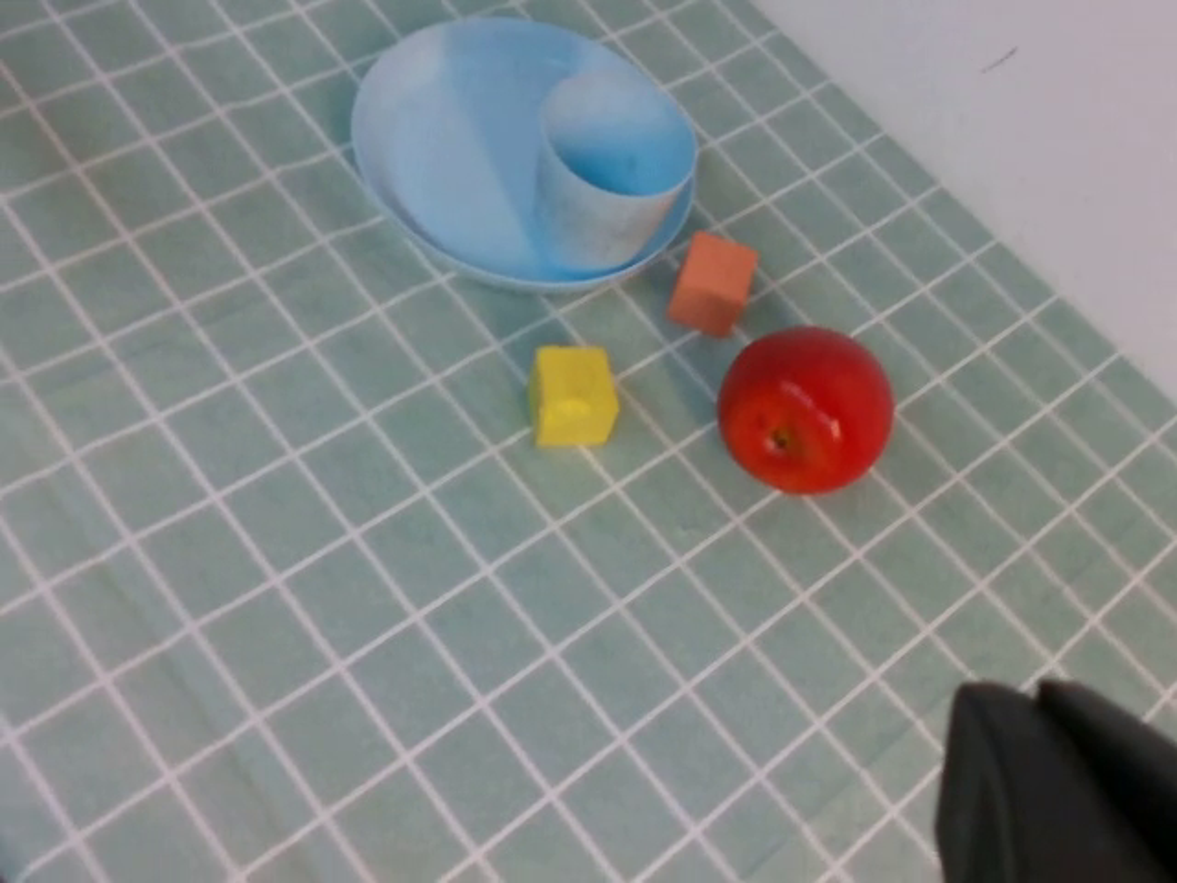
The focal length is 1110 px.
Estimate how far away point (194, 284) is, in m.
0.540
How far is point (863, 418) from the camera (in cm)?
50.4
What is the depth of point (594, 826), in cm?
46.1
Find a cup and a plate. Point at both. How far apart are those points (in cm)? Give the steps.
Cup: pixel (605, 166), depth ≈ 58.9 cm
Plate: pixel (440, 131), depth ≈ 61.7 cm
Difference in the image plane ≈ 9.4 cm
Depth difference = 61.7 - 58.9 = 2.8 cm
Total distance = √(difference in the image plane² + depth difference²) = √(9.4² + 2.8²) = 9.8 cm
